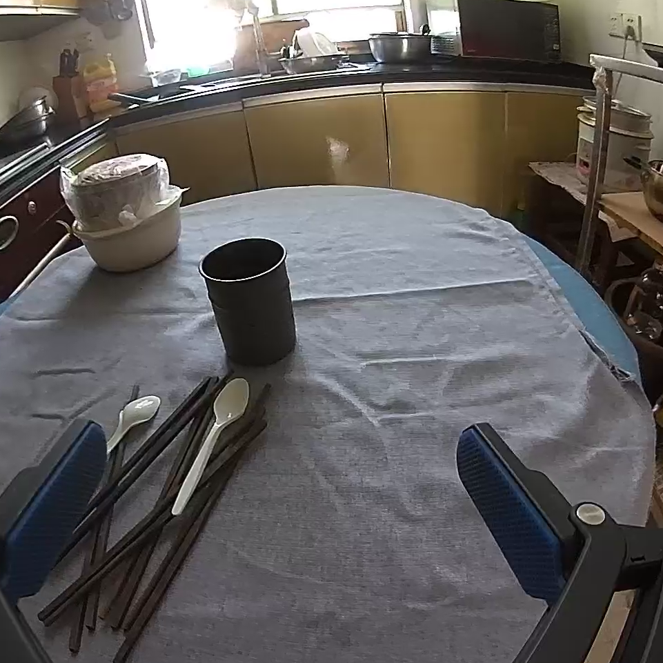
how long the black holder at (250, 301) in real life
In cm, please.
13 centimetres.
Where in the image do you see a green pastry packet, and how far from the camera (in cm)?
No green pastry packet in this image.
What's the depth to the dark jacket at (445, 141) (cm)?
Not found.
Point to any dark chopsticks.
(161, 495)
